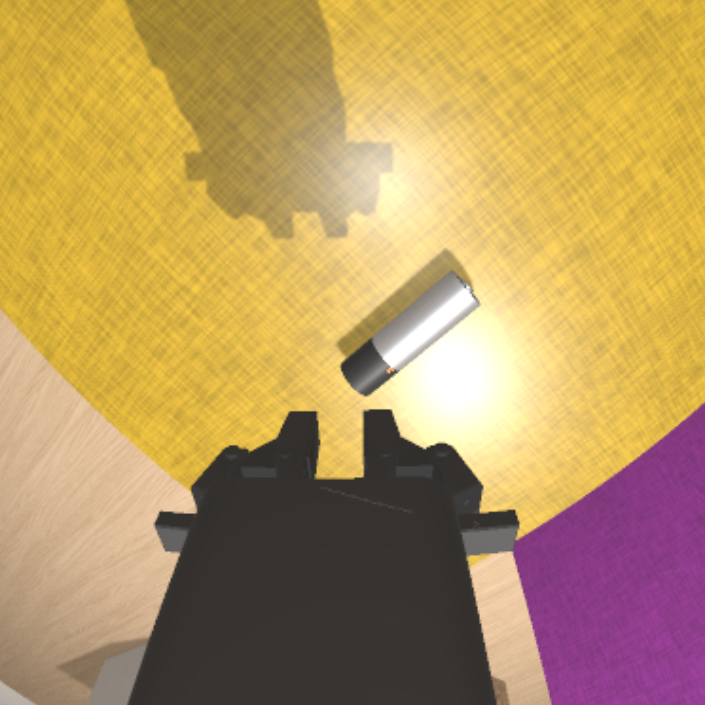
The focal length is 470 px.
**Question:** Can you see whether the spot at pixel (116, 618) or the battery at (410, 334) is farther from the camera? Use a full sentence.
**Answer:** From the camera's viewpoint, the farther of the spot at pixel (116, 618) and the battery at (410, 334) is the spot at pixel (116, 618).

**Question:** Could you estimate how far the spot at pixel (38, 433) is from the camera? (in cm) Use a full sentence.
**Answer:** The depth of the spot at pixel (38, 433) is 113.9 centimetres.

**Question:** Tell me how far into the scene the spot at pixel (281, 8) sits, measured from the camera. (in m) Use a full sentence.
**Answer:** The distance from the camera to the spot at pixel (281, 8) is 0.167 metres.

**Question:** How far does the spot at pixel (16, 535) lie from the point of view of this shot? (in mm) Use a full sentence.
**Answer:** The spot at pixel (16, 535) appears at a camera distance of 1381 millimetres.

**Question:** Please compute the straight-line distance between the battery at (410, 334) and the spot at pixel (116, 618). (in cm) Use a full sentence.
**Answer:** The distance separating the battery at (410, 334) and the spot at pixel (116, 618) is roughly 198.7 centimetres.

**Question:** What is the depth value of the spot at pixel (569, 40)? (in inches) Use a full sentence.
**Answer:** The estimated depth of the spot at pixel (569, 40) from the camera is 6.5 inches.

